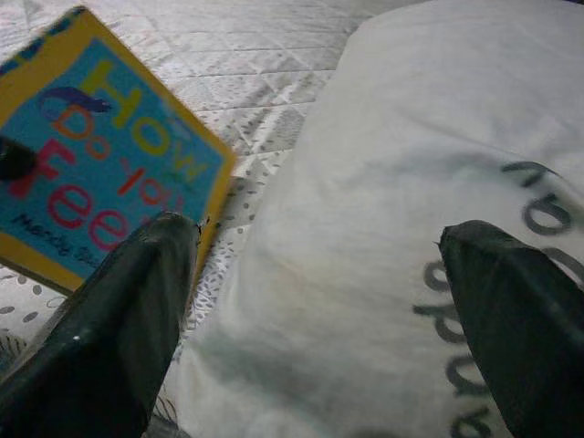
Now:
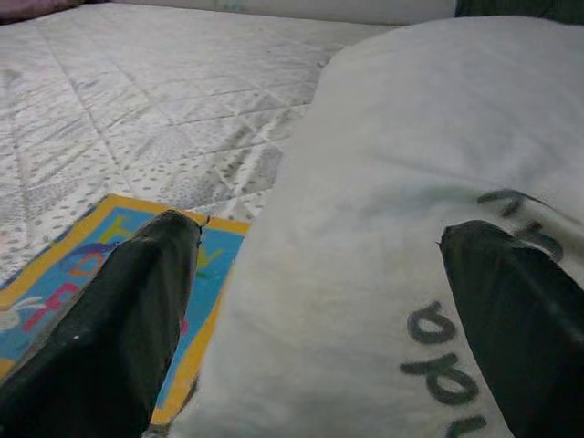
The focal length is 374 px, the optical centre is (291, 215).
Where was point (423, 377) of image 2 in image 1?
[433, 318]
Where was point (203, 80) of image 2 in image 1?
[226, 34]
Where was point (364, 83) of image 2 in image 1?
[397, 51]
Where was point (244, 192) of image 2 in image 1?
[262, 150]
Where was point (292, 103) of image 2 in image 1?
[315, 68]
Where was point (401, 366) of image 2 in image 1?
[414, 308]
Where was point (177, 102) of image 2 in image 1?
[200, 54]
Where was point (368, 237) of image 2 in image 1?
[394, 194]
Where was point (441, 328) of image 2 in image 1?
hidden
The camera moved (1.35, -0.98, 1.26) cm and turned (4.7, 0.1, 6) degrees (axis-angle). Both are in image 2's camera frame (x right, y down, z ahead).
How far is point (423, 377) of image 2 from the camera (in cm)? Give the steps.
In image 1: (433, 318)
Lens distortion: small
Corrected for the turn = (433, 318) rotated by (-4.7, -0.1, -6) degrees = (448, 336)
Parallax in y = 336 − 377 = -41 px
Pixels from centre = 336 − 215 = 121 px
Depth = (focal length × move down − pixels from centre × move ahead) / parallax = (374 × (-0.98) − 121 × 1.26) / (-41) = (-366.52 − 152.46) / (-41) = -518.98 / (-41) = 12.7 cm
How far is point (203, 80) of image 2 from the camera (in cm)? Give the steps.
In image 1: (226, 34)
Lens distortion: small
Corrected for the turn = (226, 34) rotated by (-4.7, -0.1, -6) degrees = (211, 78)
Parallax in x = 211 − 203 = 8 px, too small to triangulate
Estimated depth ≈ 69.4 cm
